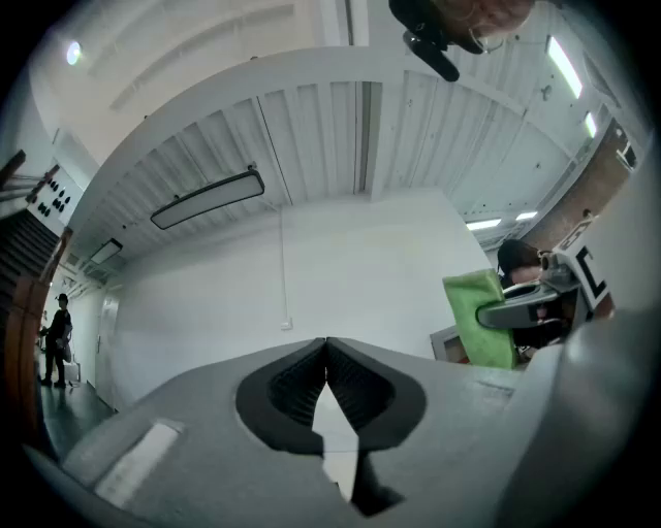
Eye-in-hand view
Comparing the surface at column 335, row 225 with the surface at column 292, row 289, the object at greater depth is the surface at column 335, row 225.
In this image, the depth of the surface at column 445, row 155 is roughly 1.4 metres.
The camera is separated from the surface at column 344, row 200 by 1.8 metres.
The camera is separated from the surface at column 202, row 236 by 1.7 metres.
